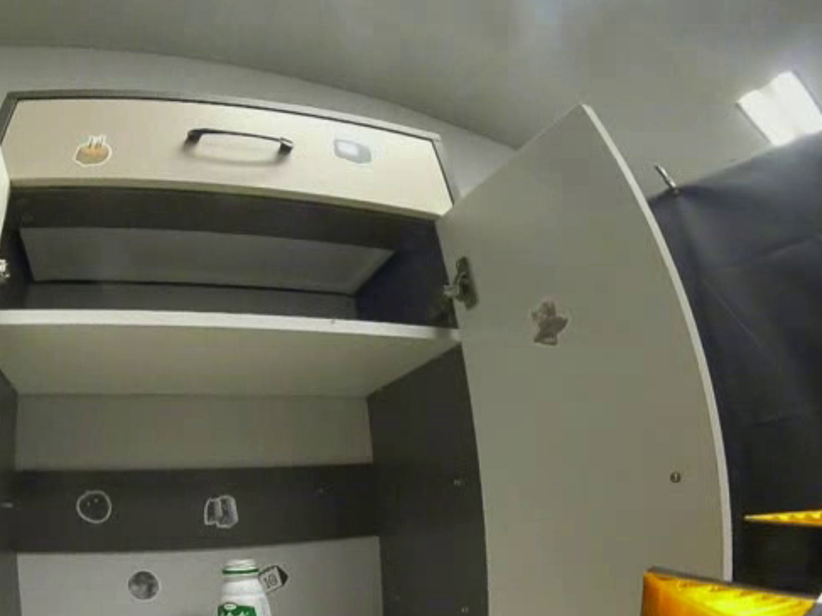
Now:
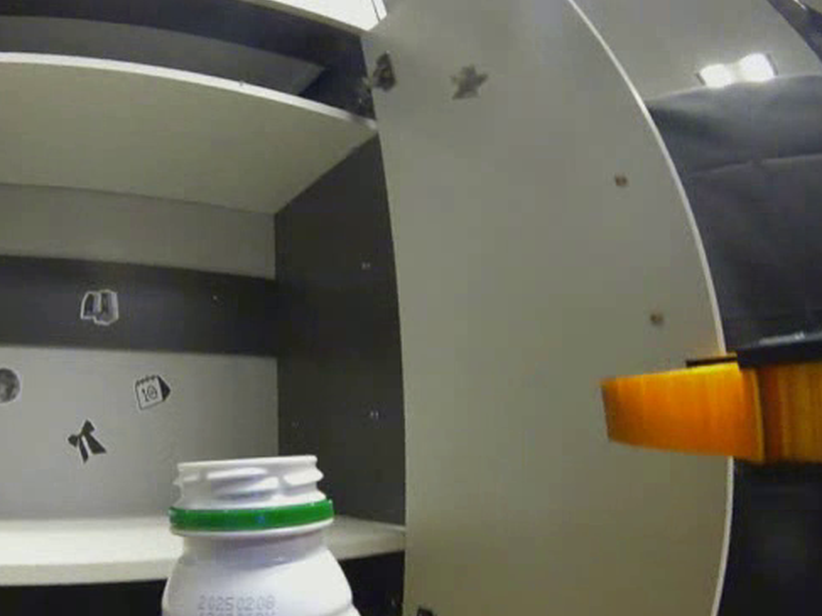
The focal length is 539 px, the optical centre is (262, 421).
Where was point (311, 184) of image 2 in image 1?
[400, 377]
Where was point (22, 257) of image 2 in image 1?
[143, 469]
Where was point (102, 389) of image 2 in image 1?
[229, 580]
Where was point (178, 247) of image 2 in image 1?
[281, 443]
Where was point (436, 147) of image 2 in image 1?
[515, 388]
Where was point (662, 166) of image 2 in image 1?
[710, 465]
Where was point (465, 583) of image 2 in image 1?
out of view
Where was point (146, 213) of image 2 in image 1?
[248, 413]
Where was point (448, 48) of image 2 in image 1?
[521, 271]
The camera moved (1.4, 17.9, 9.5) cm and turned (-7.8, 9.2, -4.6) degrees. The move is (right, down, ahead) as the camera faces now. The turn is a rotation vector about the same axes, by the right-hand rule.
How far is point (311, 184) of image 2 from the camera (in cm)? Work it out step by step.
Match in image 1: (400, 377)
Lens distortion: too large to triangulate
Estimated depth ≈ 60.4 cm
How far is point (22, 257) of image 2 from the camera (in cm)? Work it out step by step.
Match in image 1: (143, 469)
Lens distortion: too large to triangulate
Estimated depth ≈ 55.6 cm
